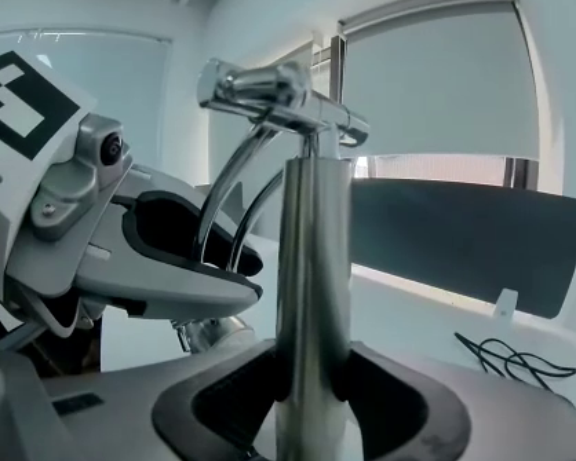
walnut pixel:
Not in view
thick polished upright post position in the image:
(314,307)
